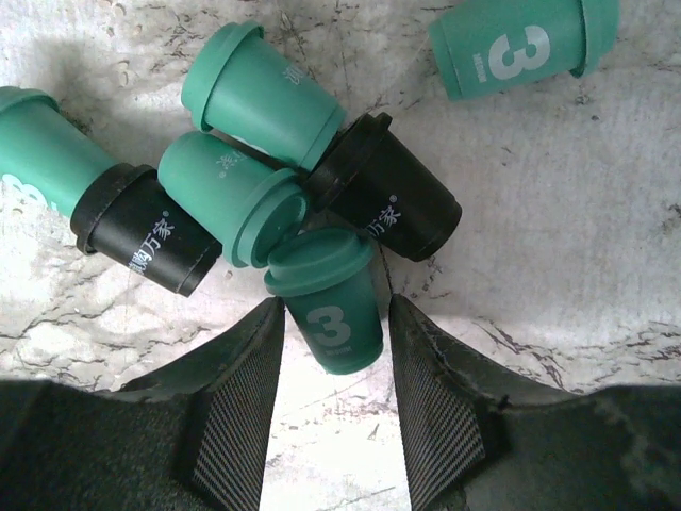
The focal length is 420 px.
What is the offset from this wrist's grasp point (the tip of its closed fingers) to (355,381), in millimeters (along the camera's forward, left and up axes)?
(16, -11, -31)

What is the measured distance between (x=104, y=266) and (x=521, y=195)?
162 millimetres

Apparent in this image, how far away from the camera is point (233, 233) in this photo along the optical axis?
12.5cm

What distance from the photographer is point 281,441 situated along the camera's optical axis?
17.5 cm

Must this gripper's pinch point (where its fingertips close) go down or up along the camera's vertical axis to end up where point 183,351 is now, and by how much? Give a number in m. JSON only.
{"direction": "down", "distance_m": 0.021}

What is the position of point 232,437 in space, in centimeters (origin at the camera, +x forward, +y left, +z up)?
(7.7, 2.0, -3.3)

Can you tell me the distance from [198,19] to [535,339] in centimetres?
16.5

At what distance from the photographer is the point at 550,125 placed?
13.6cm

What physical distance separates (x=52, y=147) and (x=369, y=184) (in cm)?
10.4

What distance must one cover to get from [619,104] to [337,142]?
0.301 ft

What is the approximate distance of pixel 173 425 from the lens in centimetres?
5.0

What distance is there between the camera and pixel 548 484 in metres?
0.044

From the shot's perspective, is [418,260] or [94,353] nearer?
[418,260]

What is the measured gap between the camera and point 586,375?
0.500 ft

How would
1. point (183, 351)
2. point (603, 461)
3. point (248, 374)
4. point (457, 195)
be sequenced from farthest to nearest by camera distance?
point (183, 351), point (457, 195), point (248, 374), point (603, 461)

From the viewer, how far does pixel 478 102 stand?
13.8cm

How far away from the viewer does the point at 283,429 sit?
0.174 m

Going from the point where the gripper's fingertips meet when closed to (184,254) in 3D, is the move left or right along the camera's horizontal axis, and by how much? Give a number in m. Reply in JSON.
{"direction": "left", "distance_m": 0.046}

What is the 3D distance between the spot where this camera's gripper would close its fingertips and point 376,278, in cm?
2.2

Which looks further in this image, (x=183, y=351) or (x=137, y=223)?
(x=183, y=351)

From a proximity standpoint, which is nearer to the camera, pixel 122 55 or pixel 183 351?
pixel 122 55

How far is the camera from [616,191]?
0.138 meters

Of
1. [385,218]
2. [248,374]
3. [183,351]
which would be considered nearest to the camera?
[248,374]

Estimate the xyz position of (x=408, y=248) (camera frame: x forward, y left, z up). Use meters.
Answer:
(0.129, -0.020, 0.003)

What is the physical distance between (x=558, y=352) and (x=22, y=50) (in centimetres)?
22.8

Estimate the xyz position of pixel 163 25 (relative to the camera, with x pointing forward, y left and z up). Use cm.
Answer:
(14.6, 6.3, 8.2)
